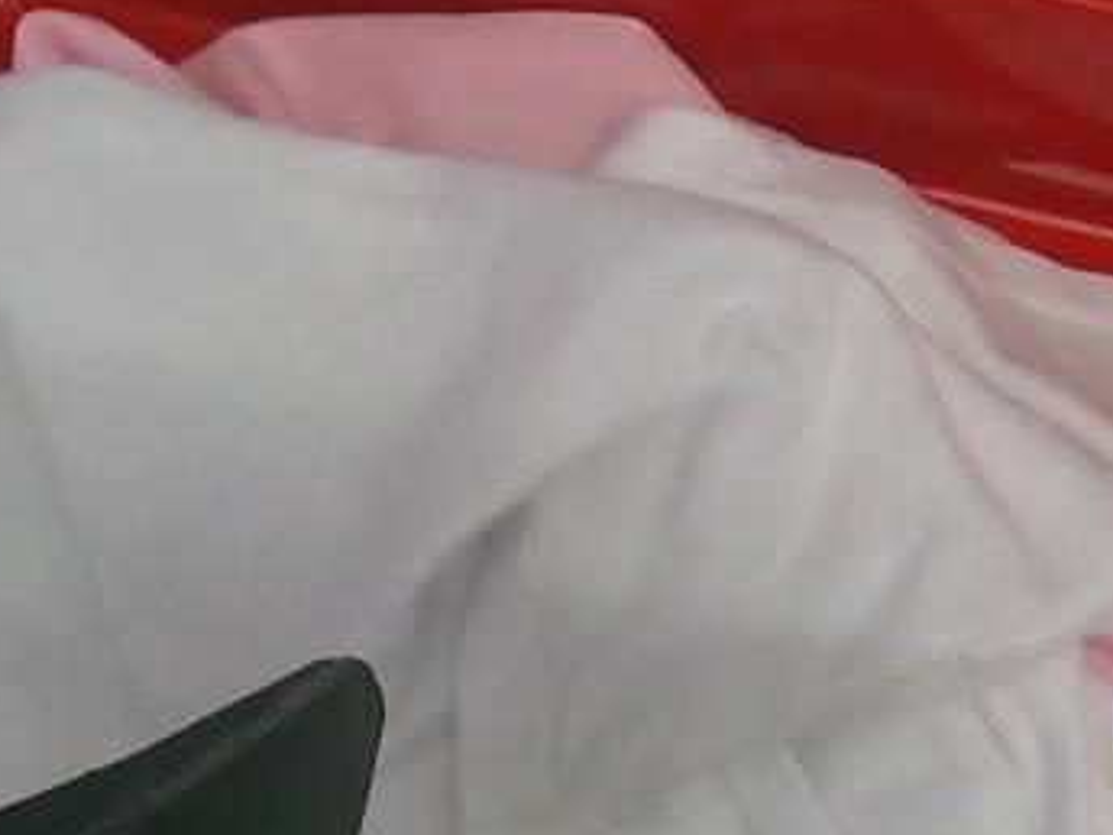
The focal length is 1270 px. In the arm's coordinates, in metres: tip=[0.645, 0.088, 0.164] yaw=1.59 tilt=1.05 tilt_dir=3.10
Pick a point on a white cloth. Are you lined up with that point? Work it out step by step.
White cloth: at (723, 490)
Where the gripper would land if it went straight down: (704, 716)
Gap right in the image ≈ 0.003 m
Gap up in the image ≈ 0.037 m
Image right, in the arm's axes = (cos(yaw), sin(yaw)) = (cos(1.59), sin(1.59)) = (-0.019, 1.000)
Image up, in the arm's axes = (-sin(yaw), cos(yaw)) = (-1.000, -0.019)
Move = gap right × image right + gap up × image up = 0.003 × (-0.019, 1.000) + 0.037 × (-1.000, -0.019) = (-0.037, 0.002) m
Target = tip + move = (0.645, 0.088) + (-0.037, 0.002) = (0.608, 0.090) m
Distance to move = √((-0.037)² + 0.002²) = 0.037 m
Lined up (within 0.02 m)? 0.037 ≥ 0.02, so no
